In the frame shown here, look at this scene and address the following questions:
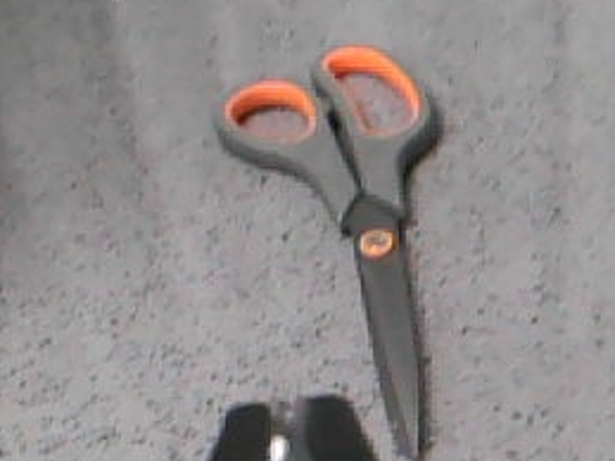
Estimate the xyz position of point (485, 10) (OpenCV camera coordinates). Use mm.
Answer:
(75, -93, 487)

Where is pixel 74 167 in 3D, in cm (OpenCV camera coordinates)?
(-8.8, -2.4, 43.5)

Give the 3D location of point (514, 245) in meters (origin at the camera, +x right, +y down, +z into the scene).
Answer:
(0.066, 0.005, 0.372)

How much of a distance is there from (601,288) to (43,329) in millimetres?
173

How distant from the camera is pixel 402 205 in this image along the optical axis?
0.383 metres

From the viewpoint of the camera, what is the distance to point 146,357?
0.353 metres

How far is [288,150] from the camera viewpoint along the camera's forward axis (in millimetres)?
410

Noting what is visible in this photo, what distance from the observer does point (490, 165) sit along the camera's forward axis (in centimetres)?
40.6

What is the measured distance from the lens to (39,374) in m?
0.353

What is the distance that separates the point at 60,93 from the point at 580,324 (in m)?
0.241

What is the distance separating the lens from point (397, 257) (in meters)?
0.363

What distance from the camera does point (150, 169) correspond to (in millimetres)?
428

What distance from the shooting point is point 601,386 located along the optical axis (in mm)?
324

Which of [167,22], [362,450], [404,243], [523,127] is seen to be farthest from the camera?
[167,22]

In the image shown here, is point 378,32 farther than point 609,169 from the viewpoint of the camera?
Yes

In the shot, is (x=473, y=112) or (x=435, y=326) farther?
(x=473, y=112)

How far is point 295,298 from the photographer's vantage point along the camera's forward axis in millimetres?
366

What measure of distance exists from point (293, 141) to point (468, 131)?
6.5 centimetres

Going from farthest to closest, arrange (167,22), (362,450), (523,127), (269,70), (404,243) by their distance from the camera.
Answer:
(167,22)
(269,70)
(523,127)
(404,243)
(362,450)

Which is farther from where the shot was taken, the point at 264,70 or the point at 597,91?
the point at 264,70

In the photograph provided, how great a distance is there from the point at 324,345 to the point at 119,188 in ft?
0.376

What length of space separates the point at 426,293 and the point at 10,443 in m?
0.130

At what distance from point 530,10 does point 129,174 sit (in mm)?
183
